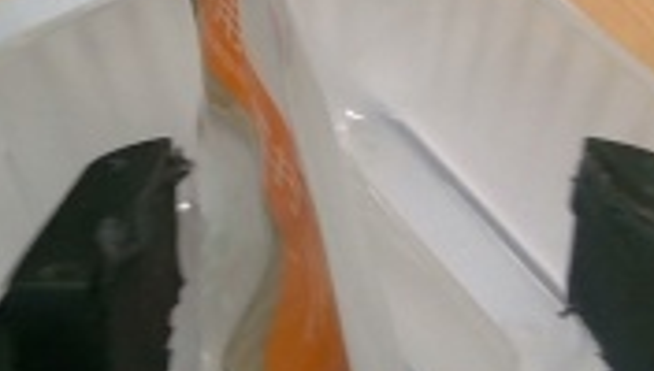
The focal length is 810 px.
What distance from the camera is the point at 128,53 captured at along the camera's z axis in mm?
233

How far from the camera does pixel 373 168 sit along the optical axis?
29.5 cm

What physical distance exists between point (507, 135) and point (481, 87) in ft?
0.057

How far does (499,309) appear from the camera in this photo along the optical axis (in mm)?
268

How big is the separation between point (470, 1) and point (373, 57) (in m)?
0.051

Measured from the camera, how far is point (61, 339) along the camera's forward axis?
2.76 inches

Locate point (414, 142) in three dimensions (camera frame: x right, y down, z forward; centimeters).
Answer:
(3.2, -1.6, 29.9)

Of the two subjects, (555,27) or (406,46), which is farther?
(406,46)

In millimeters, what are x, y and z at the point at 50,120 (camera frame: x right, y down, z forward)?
(-80, -19, 232)

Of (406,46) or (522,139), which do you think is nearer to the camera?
(522,139)

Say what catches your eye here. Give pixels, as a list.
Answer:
- pouch (235,64)

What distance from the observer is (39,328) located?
70 mm

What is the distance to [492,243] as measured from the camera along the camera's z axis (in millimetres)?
280

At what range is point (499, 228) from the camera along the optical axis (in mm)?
280

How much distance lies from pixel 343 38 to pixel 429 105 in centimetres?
3.9

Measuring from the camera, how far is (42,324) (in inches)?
2.74

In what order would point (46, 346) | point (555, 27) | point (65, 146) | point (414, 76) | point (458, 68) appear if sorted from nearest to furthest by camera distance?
point (46, 346)
point (555, 27)
point (65, 146)
point (458, 68)
point (414, 76)

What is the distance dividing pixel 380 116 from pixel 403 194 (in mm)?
33
